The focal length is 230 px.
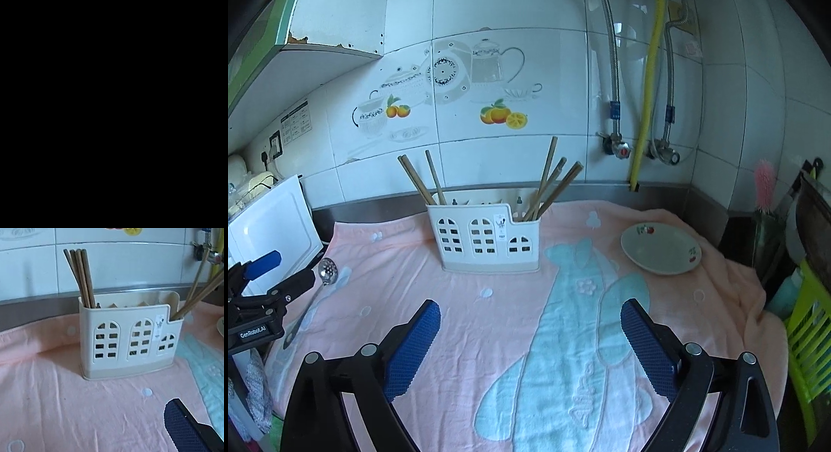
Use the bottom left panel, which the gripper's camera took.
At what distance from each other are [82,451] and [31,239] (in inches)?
15.47

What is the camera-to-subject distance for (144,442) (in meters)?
0.306

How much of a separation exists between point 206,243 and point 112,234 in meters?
0.259

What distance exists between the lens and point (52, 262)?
0.443 metres

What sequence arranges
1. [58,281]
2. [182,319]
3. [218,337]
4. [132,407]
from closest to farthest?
[132,407], [182,319], [58,281], [218,337]

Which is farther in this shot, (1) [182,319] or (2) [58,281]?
(2) [58,281]

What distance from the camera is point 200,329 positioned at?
604mm

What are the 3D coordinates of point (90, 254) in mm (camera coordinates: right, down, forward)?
(-43, -183, 465)

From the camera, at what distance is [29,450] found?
27.3cm

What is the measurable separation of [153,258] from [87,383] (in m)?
0.337

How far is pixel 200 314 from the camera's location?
0.613m

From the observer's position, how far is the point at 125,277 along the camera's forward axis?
0.523 metres

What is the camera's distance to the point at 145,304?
431 millimetres

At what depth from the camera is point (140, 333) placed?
15.32 inches

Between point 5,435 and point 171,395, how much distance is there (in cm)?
28.6

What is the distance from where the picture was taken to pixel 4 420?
309 mm

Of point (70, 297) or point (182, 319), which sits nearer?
point (182, 319)

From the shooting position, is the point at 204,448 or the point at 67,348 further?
the point at 67,348

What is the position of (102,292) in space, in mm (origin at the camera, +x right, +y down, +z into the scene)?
(-19, -104, 495)

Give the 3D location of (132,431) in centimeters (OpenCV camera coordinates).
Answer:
(3.3, 13.6, 32.2)

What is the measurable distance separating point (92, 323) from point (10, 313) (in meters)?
0.196

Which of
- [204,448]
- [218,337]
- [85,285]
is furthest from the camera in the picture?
[218,337]

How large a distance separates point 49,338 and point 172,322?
0.251 metres
